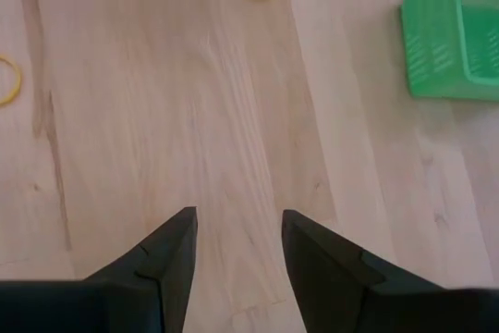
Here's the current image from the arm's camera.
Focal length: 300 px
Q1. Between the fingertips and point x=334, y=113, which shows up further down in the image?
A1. the fingertips

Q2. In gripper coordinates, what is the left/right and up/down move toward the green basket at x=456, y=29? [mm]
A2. right by 159; up by 74

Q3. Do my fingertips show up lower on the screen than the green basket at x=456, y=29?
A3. yes

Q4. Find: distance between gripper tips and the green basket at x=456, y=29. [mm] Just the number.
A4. 222

